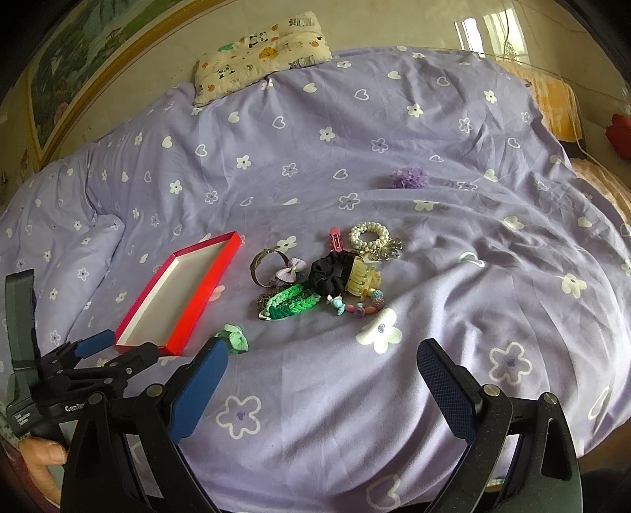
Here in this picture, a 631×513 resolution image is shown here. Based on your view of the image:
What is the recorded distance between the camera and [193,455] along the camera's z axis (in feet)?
0.48

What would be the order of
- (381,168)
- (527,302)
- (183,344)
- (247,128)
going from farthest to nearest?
(247,128) → (381,168) → (183,344) → (527,302)

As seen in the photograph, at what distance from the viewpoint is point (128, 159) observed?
1.903 ft

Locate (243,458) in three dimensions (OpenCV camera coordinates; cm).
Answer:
(-6.3, 15.2, 14.7)

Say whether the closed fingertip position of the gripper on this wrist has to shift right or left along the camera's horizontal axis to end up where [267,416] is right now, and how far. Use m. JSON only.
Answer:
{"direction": "left", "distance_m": 0.045}

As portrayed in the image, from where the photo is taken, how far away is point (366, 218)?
39.0 centimetres

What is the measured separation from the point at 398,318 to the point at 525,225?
266 mm

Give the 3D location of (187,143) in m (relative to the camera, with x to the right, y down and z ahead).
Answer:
(-0.395, -0.378, 0.572)

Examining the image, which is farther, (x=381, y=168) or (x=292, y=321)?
(x=381, y=168)

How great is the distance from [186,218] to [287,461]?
0.68 metres

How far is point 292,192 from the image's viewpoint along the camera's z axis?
55.2cm

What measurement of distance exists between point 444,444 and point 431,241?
25.4 cm

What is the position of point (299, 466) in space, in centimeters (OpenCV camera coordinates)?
(-1.6, 15.0, 14.1)

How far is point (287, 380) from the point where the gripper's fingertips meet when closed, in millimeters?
83

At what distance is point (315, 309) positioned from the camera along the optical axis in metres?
0.27

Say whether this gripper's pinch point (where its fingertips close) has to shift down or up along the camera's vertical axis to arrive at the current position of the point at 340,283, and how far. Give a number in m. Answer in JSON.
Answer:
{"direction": "up", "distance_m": 0.023}

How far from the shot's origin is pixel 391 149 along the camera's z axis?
1.800ft

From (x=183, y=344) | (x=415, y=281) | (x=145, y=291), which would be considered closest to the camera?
(x=415, y=281)

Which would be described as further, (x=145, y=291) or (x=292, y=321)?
(x=145, y=291)

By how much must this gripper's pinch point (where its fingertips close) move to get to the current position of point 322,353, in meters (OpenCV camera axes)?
(0.000, 0.033, 0.066)

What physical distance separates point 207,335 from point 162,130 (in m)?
0.69

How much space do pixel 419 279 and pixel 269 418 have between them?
20.7cm

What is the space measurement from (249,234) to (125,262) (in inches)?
20.79

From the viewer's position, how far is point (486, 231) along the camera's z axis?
280mm

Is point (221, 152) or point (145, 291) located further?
point (221, 152)

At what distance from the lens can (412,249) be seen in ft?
1.01

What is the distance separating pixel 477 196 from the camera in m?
0.35
